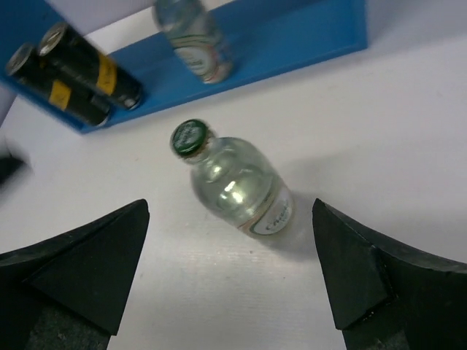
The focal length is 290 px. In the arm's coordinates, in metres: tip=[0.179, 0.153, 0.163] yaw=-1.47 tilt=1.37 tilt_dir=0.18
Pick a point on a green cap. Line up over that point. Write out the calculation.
Green cap: pixel (188, 138)
Going straight down, the gripper lands at: (302, 263)
Offset right in the image ≈ -0.028 m
Offset up in the image ≈ 0.051 m
Image right, in the arm's axes = (cos(yaw), sin(yaw)) = (cos(-1.47), sin(-1.47)) = (0.101, -0.995)
Image up, in the arm's axes = (-sin(yaw), cos(yaw)) = (0.995, 0.101)
Move = offset right * image right + offset up * image up = -0.028 * (0.101, -0.995) + 0.051 * (0.995, 0.101) = (0.048, 0.033) m
Goal = tip + move = (0.179, 0.153) + (0.048, 0.033) = (0.227, 0.186) m
Distance to move = sqrt(0.048^2 + 0.033^2) = 0.058 m
Lined up before moving (within 0.02 m)? 0.058 >= 0.02, so no
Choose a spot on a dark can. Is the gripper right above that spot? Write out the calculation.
Dark can: pixel (66, 49)
Going straight down, the gripper lands at: (302, 263)
Offset right in the image ≈ -0.253 m
Offset up in the image ≈ 0.266 m
Image right, in the arm's axes = (cos(yaw), sin(yaw)) = (cos(-1.47), sin(-1.47)) = (0.101, -0.995)
Image up, in the arm's axes = (-sin(yaw), cos(yaw)) = (0.995, 0.101)
Move = offset right * image right + offset up * image up = -0.253 * (0.101, -0.995) + 0.266 * (0.995, 0.101) = (0.239, 0.279) m
Goal = tip + move = (0.179, 0.153) + (0.239, 0.279) = (0.418, 0.432) m
Distance to move = sqrt(0.239^2 + 0.279^2) = 0.367 m
Lined up (within 0.02 m)? 0.367 >= 0.02, so no
